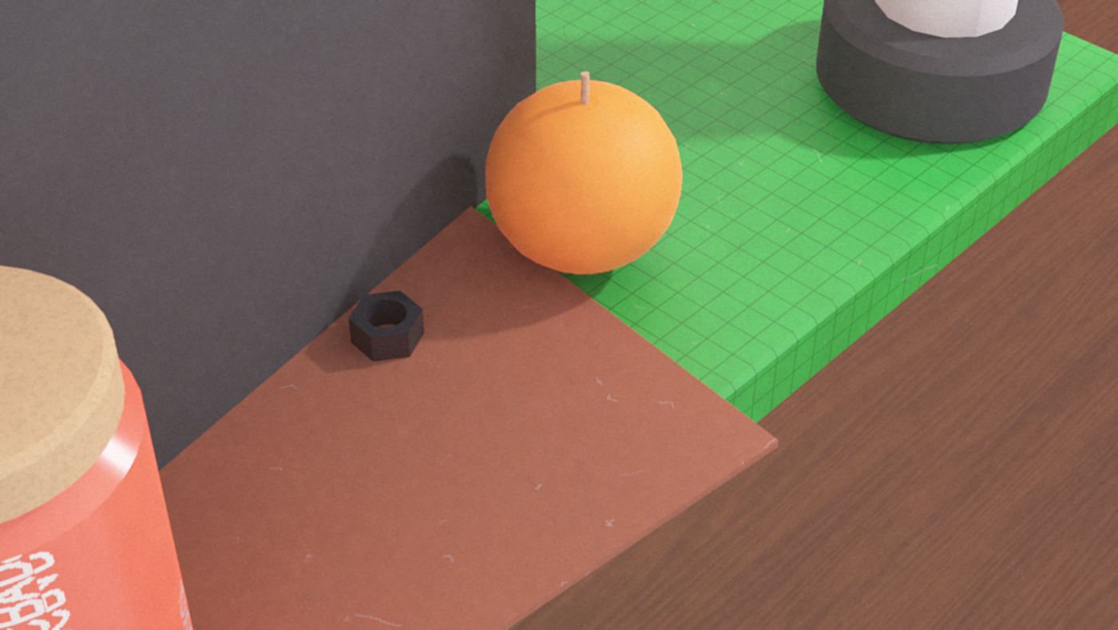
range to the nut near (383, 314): 51.5 cm
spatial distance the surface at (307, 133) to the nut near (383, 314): 7.0 cm
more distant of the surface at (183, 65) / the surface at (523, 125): the surface at (523, 125)
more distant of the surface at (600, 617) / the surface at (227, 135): the surface at (600, 617)
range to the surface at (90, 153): 40.0 cm
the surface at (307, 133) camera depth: 46.9 cm
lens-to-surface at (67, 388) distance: 32.6 cm
